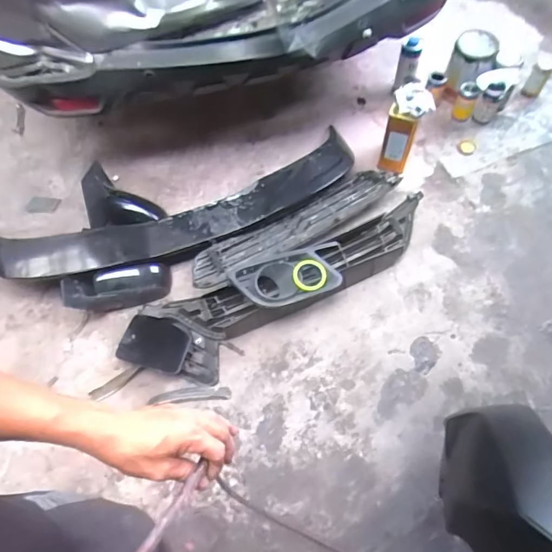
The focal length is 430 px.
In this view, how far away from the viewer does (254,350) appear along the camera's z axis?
50.73 inches

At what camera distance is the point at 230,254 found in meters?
1.34

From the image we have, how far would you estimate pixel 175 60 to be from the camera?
1.24m

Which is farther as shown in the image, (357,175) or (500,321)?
(357,175)

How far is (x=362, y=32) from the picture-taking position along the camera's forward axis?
129.3cm

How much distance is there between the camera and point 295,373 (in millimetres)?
1275

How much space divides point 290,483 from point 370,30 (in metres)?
1.35

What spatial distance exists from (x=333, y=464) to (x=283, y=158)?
3.497ft

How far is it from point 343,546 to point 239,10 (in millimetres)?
1507

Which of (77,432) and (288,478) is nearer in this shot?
(77,432)

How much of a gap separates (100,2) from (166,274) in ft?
2.52

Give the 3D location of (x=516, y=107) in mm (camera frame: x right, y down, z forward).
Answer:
(956, -670, 1692)

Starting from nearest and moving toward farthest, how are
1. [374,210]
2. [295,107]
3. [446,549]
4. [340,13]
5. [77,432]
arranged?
[77,432] < [446,549] < [340,13] < [374,210] < [295,107]

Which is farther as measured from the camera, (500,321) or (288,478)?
(500,321)

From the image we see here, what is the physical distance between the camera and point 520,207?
1493mm

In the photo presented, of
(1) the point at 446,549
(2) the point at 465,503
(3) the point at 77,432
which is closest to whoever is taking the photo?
(3) the point at 77,432

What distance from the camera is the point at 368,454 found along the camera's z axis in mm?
1168

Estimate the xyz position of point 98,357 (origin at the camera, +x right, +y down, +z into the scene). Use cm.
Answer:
(-54.0, 24.7, 129.3)

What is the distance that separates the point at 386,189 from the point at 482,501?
0.98m

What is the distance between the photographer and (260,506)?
113.6 centimetres

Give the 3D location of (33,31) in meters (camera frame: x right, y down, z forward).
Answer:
(-0.670, -0.674, 1.174)

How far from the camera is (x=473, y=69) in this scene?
157.4cm

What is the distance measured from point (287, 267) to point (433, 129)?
0.87 m
